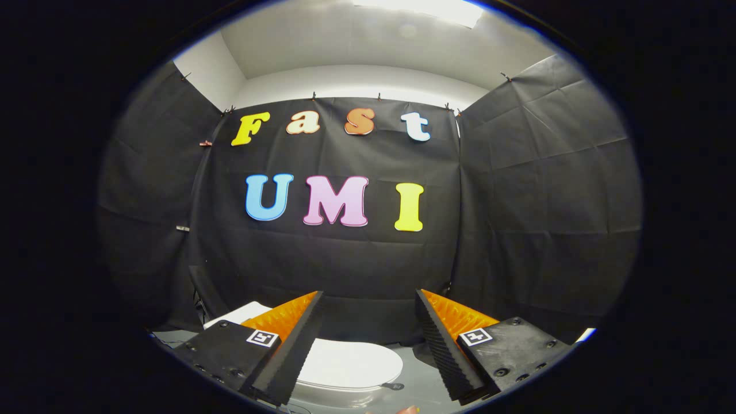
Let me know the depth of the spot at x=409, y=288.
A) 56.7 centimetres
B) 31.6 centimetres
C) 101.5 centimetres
C
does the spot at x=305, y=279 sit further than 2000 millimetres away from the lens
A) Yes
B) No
B
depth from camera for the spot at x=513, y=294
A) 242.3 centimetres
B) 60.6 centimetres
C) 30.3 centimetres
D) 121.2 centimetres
B
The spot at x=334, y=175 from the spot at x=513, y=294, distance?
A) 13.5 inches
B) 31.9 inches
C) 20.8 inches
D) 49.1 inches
D
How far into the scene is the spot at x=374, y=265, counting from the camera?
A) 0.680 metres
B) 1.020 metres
B
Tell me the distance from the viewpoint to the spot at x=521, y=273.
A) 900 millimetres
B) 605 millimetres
B
